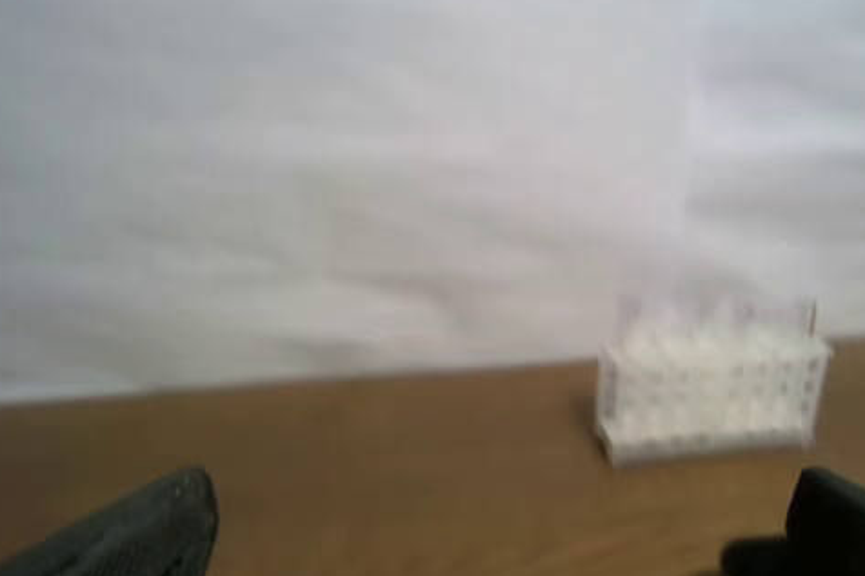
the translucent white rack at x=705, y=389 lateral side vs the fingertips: Right
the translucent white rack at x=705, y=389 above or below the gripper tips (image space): Above
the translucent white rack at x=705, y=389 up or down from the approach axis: Down
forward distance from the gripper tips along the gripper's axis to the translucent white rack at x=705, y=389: 0.31 metres
